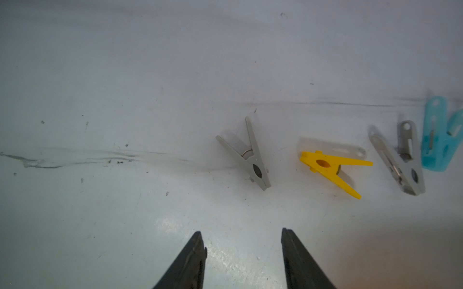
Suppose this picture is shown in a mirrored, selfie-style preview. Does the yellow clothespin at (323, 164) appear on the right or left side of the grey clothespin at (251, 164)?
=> left
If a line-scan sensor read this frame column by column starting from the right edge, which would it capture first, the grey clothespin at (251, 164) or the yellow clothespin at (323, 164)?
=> the yellow clothespin
